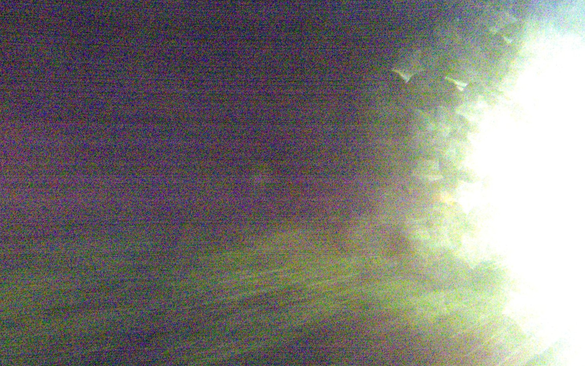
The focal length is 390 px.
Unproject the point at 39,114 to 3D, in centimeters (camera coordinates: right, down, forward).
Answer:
(-267, -70, 402)

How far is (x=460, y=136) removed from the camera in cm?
1120

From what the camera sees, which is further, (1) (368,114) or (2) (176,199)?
(1) (368,114)

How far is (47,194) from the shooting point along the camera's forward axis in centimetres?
346

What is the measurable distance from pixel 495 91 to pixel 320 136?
9.30 m

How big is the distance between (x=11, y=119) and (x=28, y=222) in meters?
0.98

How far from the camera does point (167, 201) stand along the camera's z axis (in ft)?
14.2

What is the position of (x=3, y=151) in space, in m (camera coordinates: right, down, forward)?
(-2.59, -0.27, 3.41)

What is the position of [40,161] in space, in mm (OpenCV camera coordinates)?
(-2387, -200, 3621)

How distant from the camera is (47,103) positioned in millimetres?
4416

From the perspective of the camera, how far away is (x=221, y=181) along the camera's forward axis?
4.97 metres

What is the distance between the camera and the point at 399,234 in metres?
6.56

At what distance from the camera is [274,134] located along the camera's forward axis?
6.79 meters

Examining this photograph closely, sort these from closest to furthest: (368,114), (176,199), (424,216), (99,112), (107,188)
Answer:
1. (107,188)
2. (176,199)
3. (99,112)
4. (424,216)
5. (368,114)

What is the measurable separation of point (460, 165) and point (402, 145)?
2716 millimetres

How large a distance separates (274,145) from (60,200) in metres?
3.61

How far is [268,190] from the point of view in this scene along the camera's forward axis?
5.51m

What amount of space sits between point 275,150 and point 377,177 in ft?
6.41

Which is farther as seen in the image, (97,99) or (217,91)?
(217,91)

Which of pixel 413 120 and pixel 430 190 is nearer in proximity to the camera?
pixel 430 190

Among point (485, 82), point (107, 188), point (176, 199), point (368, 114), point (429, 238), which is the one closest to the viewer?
point (107, 188)

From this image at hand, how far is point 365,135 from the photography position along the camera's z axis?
25.7ft

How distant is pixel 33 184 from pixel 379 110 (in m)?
7.50
